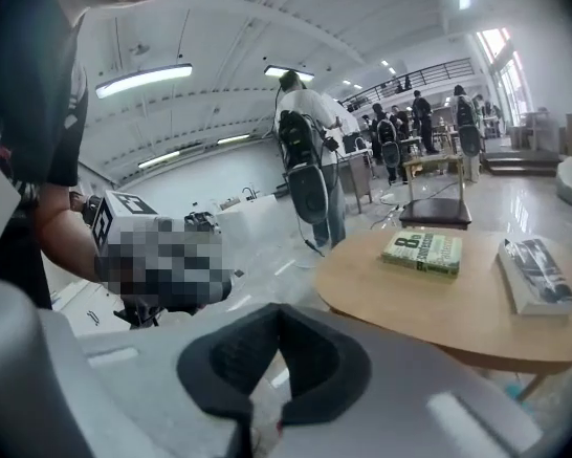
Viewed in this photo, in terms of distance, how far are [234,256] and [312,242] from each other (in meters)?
1.205

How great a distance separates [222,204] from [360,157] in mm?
4645

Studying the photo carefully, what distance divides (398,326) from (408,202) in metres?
2.140

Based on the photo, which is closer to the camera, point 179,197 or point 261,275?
point 261,275

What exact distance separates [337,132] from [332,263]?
477.0 cm

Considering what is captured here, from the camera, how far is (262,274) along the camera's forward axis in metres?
1.593

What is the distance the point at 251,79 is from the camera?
7.810 ft

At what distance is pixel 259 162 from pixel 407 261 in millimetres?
5986

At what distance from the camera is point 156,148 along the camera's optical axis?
10.304 feet

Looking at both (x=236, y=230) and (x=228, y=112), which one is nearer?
(x=236, y=230)

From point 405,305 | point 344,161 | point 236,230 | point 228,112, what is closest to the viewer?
point 405,305

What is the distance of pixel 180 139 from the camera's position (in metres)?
3.463

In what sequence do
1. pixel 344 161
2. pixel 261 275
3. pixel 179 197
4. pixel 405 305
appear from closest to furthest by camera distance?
pixel 405 305
pixel 261 275
pixel 344 161
pixel 179 197

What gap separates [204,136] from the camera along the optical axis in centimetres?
386.2

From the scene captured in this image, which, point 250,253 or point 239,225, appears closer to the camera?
point 250,253

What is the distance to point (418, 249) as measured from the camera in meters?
0.438

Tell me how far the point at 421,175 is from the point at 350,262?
3.549m

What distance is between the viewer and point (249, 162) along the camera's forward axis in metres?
5.482

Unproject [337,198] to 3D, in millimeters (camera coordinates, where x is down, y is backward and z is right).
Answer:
(-256, -1291, 440)

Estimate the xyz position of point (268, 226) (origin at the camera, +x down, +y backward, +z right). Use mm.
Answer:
(-36, -2701, -298)

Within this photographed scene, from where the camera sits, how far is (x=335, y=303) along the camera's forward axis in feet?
1.442

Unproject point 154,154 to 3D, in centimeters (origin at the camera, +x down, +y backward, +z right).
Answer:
(-204.5, -329.5, -360.3)

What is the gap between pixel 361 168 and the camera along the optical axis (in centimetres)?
203.5
